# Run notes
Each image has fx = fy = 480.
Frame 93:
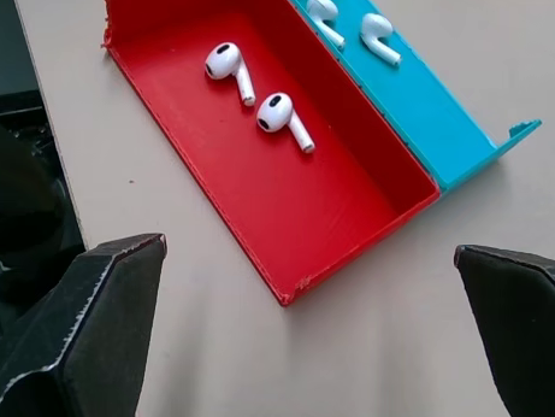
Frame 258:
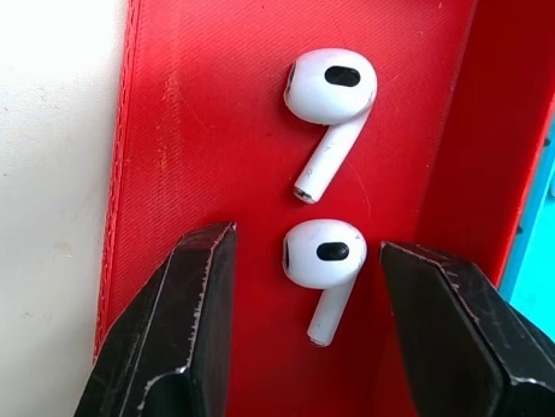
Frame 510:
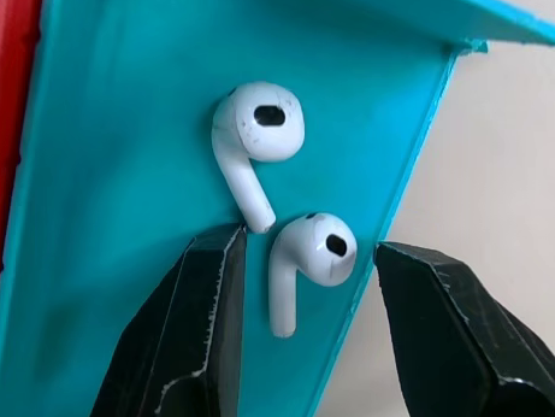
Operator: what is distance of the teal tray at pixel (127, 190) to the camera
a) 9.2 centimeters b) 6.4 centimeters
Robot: a
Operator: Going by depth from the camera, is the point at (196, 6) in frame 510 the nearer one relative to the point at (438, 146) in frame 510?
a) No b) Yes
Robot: b
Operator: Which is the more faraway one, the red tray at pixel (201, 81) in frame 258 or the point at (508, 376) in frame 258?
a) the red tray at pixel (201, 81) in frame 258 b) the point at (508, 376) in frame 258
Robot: a
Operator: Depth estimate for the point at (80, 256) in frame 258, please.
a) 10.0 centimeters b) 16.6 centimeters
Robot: a
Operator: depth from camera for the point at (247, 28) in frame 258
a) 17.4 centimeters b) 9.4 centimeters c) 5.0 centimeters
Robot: b
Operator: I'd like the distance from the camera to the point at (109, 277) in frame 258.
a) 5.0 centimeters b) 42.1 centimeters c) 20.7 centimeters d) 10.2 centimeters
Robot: d
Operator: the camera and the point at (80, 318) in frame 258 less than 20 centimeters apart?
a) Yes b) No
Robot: a
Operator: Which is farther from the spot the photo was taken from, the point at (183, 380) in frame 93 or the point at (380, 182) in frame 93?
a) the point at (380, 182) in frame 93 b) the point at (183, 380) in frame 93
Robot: a
